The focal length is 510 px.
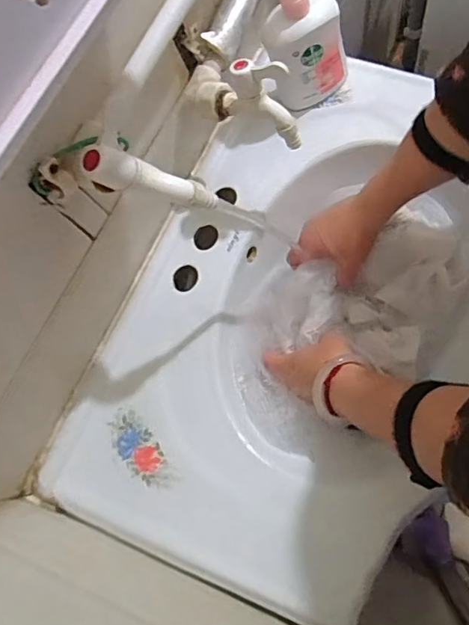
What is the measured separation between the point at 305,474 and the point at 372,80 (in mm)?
476

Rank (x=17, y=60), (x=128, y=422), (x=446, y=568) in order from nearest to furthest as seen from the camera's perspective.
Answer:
(x=17, y=60) → (x=128, y=422) → (x=446, y=568)

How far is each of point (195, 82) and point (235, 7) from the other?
0.098m

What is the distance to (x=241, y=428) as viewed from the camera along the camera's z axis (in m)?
0.582

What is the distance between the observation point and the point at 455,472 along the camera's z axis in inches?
13.31

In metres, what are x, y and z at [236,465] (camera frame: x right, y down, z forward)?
(0.009, 0.151, 0.568)

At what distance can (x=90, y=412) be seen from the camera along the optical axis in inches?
23.96

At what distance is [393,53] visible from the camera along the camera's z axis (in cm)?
158.5

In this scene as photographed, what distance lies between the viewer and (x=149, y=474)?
0.582 meters

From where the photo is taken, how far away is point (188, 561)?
55.0 centimetres

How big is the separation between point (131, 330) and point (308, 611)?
0.325 m

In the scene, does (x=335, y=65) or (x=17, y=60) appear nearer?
(x=17, y=60)

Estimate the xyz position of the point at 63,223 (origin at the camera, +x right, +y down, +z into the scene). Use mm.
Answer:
(-149, -84, 493)

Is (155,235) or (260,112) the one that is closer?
(260,112)

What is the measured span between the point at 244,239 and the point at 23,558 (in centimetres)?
35.0

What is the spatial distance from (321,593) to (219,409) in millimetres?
195

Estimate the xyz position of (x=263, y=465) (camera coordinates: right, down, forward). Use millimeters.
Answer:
(36, 152, 563)

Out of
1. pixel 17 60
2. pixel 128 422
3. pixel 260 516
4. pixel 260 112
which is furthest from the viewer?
pixel 128 422

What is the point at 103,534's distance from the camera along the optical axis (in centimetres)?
57.4

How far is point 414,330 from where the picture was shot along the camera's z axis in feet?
1.911

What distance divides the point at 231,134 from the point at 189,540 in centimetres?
45.2

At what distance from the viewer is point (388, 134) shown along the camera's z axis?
0.592 m

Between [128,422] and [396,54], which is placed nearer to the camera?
[128,422]
